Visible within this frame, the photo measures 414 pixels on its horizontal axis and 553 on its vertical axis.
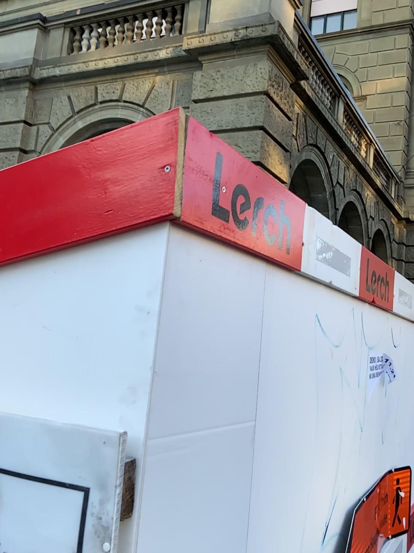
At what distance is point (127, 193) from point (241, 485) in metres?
0.55

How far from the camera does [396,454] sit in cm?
234

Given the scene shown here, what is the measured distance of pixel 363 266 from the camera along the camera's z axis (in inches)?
68.5

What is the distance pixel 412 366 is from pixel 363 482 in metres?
0.83

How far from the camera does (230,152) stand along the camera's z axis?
36.0 inches

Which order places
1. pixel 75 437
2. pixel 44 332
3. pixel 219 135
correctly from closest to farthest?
pixel 75 437 → pixel 44 332 → pixel 219 135

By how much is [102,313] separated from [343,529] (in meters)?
1.15

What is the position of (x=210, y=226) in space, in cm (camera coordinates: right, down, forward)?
(1, -7, 88)

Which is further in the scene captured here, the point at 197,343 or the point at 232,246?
the point at 232,246

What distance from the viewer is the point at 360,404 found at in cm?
177

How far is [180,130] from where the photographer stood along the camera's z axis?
2.62ft

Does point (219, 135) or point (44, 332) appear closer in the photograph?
point (44, 332)

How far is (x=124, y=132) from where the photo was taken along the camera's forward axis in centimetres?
84

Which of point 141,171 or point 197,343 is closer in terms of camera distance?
point 141,171

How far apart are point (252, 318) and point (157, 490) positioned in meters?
0.36

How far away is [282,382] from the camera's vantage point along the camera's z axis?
1.20m

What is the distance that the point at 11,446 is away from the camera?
2.62 ft

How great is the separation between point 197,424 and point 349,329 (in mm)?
875

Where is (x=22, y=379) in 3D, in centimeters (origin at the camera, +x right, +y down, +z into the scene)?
(-27, 15, 86)

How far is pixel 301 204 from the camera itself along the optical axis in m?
1.25

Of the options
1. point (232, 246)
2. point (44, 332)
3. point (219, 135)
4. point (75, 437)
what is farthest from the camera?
point (219, 135)

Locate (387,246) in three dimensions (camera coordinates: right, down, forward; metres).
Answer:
(0.58, -0.10, 1.89)

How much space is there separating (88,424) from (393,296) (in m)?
1.63
